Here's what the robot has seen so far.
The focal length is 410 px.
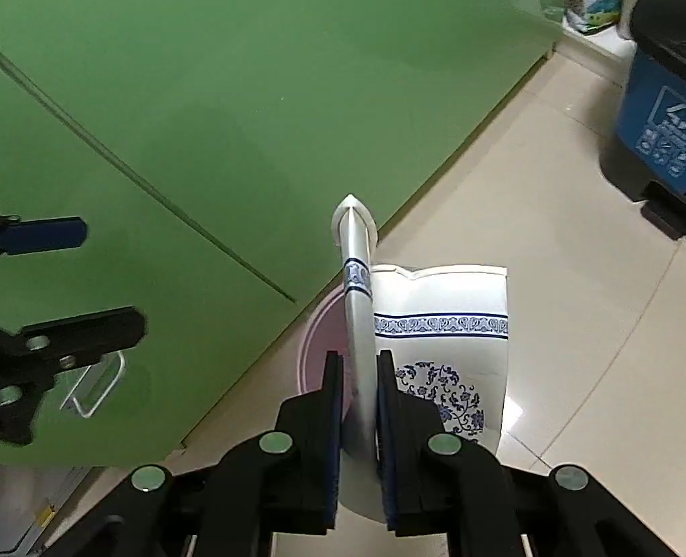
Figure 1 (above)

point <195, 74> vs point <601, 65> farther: point <601, 65>
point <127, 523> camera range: 52 millimetres
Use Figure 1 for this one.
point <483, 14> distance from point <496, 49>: 108 millimetres
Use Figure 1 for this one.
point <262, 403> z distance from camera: 705 millimetres
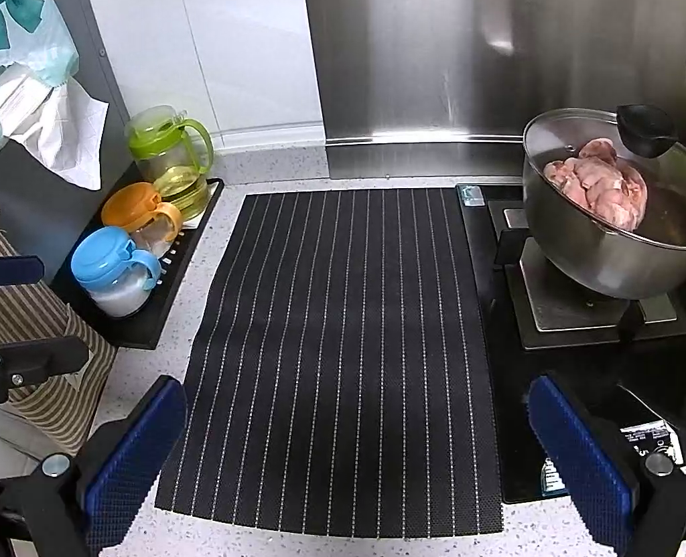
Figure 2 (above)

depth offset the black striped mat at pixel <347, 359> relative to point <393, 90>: -99 millimetres
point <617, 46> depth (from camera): 400 millimetres
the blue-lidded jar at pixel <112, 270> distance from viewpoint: 413 millimetres
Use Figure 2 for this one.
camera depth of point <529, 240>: 461 millimetres
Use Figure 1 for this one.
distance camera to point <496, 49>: 592 millimetres
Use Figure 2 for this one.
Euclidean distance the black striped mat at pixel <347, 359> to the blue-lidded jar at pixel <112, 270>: 276 millimetres
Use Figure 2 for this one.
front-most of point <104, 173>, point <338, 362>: point <338, 362>
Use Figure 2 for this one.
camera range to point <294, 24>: 436 millimetres
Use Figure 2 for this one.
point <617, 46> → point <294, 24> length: 432 millimetres
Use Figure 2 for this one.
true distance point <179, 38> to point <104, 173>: 211 millimetres
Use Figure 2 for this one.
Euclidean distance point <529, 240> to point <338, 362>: 269 millimetres
